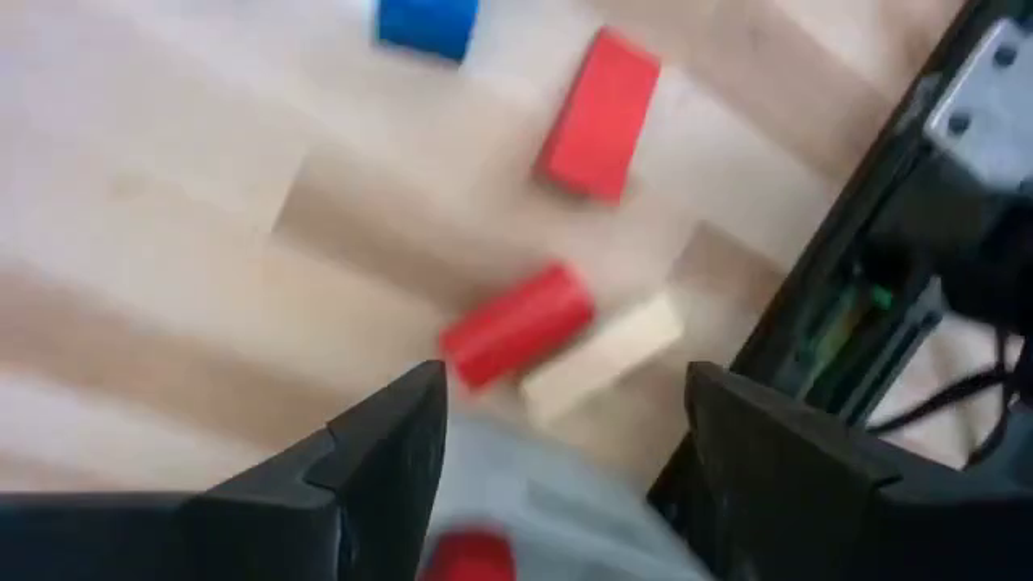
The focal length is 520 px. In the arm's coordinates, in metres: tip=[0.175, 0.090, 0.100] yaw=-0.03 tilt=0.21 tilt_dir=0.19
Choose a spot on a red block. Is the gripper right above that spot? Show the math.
Red block: at (517, 325)
Where the gripper would land: (495, 250)
Error right in the picture ≈ 0.005 m
Error up in the picture ≈ -0.026 m
Picture right, in the arm's axes = (cos(yaw), sin(yaw)) = (cos(-0.03), sin(-0.03)) = (1.000, -0.030)
Picture up, in the arm's axes = (-sin(yaw), cos(yaw)) = (0.030, 1.000)
Move = error right × picture right + error up × picture up = 0.005 × (1.000, -0.030) + (-0.026) × (0.030, 1.000) = (0.004, -0.026) m
Target = tip + move = (0.175, 0.090) + (0.004, -0.026) = (0.179, 0.064) m
Length of the move = √(0.004² + (-0.026)²) = 0.026 m
Lined up (within 0.02 m)? 0.026 ≥ 0.02, so no
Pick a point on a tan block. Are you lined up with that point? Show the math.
Tan block: at (601, 359)
Where the gripper would land: (495, 250)
Error right in the picture ≈ 0.046 m
Error up in the picture ≈ -0.050 m
Picture right, in the arm's axes = (cos(yaw), sin(yaw)) = (cos(-0.03), sin(-0.03)) = (1.000, -0.030)
Picture up, in the arm's axes = (-sin(yaw), cos(yaw)) = (0.030, 1.000)
Move = error right × picture right + error up × picture up = 0.046 × (1.000, -0.030) + (-0.050) × (0.030, 1.000) = (0.044, -0.051) m
Target = tip + move = (0.175, 0.090) + (0.044, -0.051) = (0.219, 0.039) m
Length of the move = √(0.044² + (-0.051)²) = 0.067 m
Lined up (within 0.02 m)? 0.067 ≥ 0.02, so no
